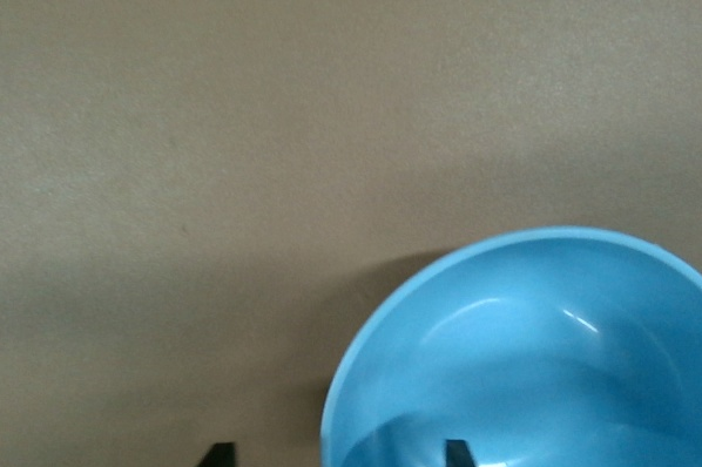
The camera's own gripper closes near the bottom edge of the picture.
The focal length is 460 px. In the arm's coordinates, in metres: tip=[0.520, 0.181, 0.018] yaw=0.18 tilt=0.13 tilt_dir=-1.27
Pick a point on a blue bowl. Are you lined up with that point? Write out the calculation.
Blue bowl: pixel (541, 352)
Where the gripper would land: (341, 458)
Error right in the image ≈ 0.080 m
Error up in the image ≈ 0.030 m
Image right, in the arm's axes = (cos(yaw), sin(yaw)) = (cos(0.18), sin(0.18)) = (0.984, 0.179)
Image up, in the arm's axes = (-sin(yaw), cos(yaw)) = (-0.179, 0.984)
Move = error right * image right + error up * image up = 0.080 * (0.984, 0.179) + 0.030 * (-0.179, 0.984) = (0.073, 0.044) m
New position = tip + move = (0.520, 0.181) + (0.073, 0.044) = (0.593, 0.225) m
Length of the move = sqrt(0.073^2 + 0.044^2) = 0.085 m
Lined up (within 0.02 m)? 0.085 >= 0.02, so no
